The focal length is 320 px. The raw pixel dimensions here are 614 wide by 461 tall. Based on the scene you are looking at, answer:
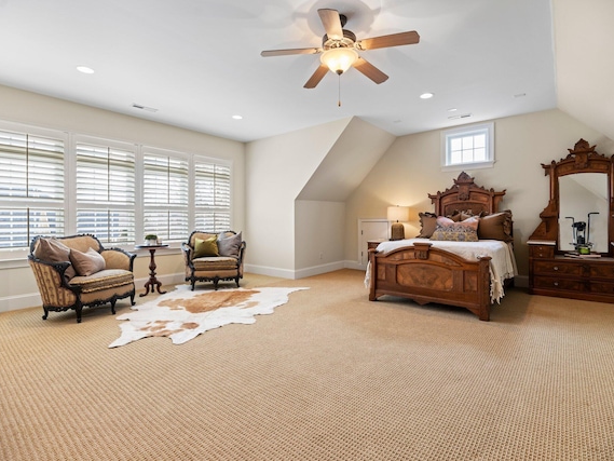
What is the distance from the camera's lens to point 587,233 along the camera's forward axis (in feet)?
15.5

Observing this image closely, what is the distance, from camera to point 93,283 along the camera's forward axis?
3.65 metres

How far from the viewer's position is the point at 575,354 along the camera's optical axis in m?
2.62

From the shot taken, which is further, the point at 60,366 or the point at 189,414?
the point at 60,366

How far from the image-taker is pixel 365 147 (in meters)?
6.16

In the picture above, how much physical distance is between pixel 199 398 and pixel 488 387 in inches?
74.4

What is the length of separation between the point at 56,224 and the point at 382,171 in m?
5.70

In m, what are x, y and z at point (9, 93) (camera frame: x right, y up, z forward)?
(-3.72, 1.71, 4.06)

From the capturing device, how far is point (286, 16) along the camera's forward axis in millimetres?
2656

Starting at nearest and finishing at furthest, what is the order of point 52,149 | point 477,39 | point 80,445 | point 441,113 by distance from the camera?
1. point 80,445
2. point 477,39
3. point 52,149
4. point 441,113

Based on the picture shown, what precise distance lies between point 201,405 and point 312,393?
69cm

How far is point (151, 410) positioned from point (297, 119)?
4576mm

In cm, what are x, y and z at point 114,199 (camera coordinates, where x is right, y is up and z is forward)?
(-298, 49, 502)

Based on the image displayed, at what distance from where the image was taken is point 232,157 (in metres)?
6.72

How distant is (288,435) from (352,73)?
11.7ft

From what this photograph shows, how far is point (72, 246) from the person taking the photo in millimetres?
4142

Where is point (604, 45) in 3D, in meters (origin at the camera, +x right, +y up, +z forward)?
(2.36, 1.46, 2.54)

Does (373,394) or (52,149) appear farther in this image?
(52,149)

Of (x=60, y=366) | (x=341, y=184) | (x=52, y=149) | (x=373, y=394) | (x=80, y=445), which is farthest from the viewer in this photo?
(x=341, y=184)

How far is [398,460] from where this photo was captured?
1.49m

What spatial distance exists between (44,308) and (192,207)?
114 inches

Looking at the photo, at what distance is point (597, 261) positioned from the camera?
4254 mm

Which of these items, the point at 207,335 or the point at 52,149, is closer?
the point at 207,335
